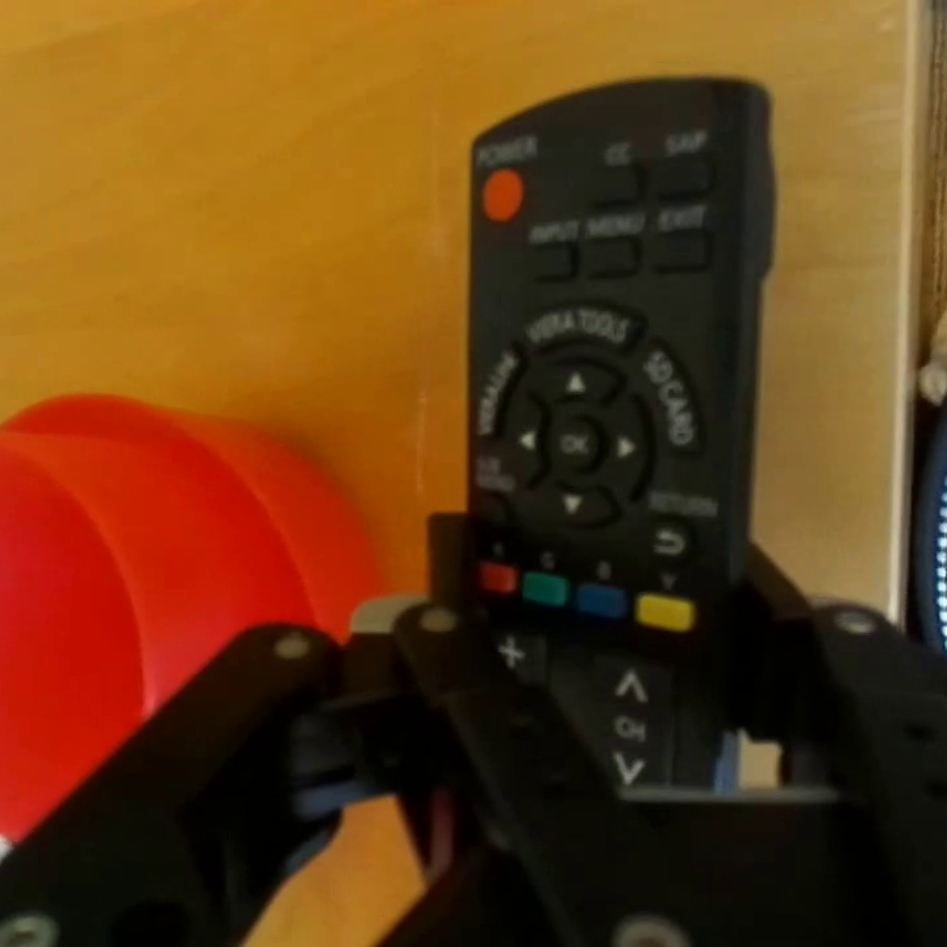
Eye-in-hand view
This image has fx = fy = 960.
Swinging the camera to the left, is the black remote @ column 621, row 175 lost from view later or earlier than the middle of the current shot? earlier
Is the black remote closer to the image's right edge than to its left edge? yes
